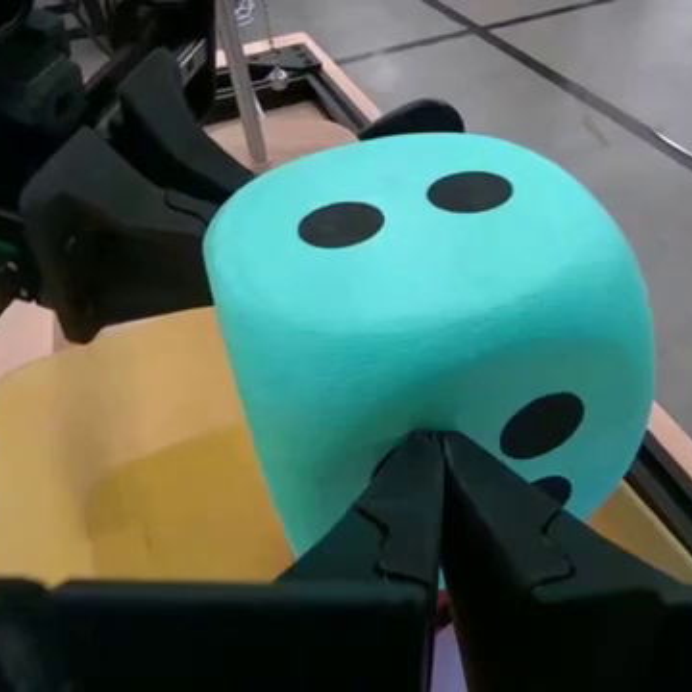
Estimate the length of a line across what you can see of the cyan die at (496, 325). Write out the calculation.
Actual span ≈ 7.6 cm
Opposite edges: (231, 359), (646, 306)
Span in pixels = √((646 − 231)² + (359 − 306)²) = 418 px
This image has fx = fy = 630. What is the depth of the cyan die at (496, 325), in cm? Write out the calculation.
Distance from the camera = focal length × actual span / span in pixels = 630 × 7.6 / 418 = 11.5 cm
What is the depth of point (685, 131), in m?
2.142
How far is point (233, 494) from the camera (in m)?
0.274
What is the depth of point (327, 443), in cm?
10.5
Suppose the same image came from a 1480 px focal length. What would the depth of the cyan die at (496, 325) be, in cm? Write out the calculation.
Distance from the camera = focal length × actual span / span in pixels = 1480 × 7.6 / 418 = 26.9 cm
